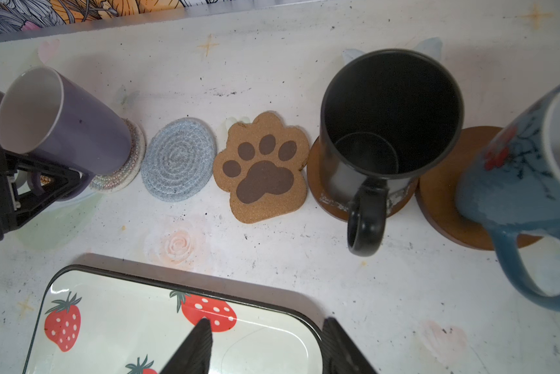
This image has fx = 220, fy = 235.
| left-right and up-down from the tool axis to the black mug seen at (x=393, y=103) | right 4.0 inches; up 3.0 inches |
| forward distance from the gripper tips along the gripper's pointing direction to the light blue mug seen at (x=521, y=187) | 2.0 inches |
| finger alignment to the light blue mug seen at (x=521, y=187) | right 5.7 inches; up 1.6 inches |
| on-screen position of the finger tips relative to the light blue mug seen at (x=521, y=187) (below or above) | below |
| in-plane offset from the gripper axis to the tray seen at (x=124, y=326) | left 6.6 inches; down 5.9 inches |
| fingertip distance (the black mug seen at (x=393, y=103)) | 7.1 inches |
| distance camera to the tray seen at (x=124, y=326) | 10.3 inches |
